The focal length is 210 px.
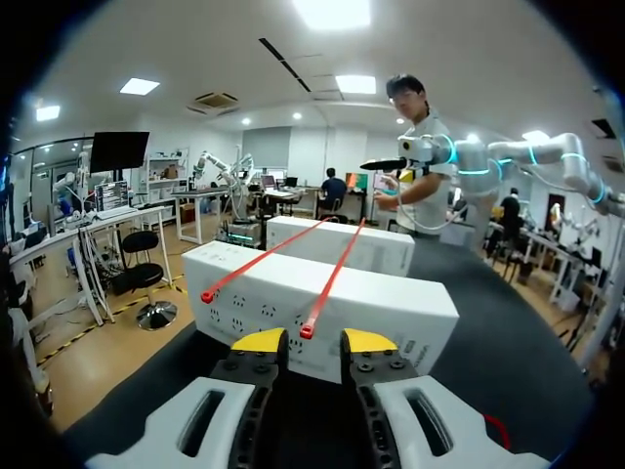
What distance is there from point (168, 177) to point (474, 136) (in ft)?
22.90

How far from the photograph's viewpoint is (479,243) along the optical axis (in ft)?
6.52

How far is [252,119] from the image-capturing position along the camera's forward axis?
14.126ft

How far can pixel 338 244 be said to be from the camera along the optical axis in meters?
0.37

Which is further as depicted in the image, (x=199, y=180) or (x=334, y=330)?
(x=199, y=180)

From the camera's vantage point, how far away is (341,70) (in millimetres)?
2192

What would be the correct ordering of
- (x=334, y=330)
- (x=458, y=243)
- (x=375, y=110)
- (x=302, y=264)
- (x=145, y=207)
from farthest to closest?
1. (x=375, y=110)
2. (x=458, y=243)
3. (x=145, y=207)
4. (x=302, y=264)
5. (x=334, y=330)

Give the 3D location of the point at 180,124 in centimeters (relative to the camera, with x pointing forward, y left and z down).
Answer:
(351.9, 324.8, -278.4)

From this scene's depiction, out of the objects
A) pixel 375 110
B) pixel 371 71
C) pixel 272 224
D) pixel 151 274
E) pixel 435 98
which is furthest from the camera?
pixel 375 110

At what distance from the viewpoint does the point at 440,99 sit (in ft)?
7.81

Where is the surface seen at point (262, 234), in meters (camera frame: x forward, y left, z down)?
(2.809, 0.763, -0.095)

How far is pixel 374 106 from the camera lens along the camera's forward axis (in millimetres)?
3170

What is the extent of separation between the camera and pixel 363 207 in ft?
15.55

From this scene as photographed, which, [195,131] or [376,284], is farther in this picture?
[195,131]

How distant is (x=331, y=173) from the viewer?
397.2 cm

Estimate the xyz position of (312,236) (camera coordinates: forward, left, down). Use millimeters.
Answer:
(379, 9, -9)

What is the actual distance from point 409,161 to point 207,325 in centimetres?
58.1

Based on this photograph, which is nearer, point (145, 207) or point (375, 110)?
point (145, 207)

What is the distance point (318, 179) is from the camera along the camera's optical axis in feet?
17.57

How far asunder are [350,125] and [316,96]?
1704 mm

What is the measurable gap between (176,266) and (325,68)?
10.613 ft

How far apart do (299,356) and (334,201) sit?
3834 mm

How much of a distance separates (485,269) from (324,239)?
1.907ft
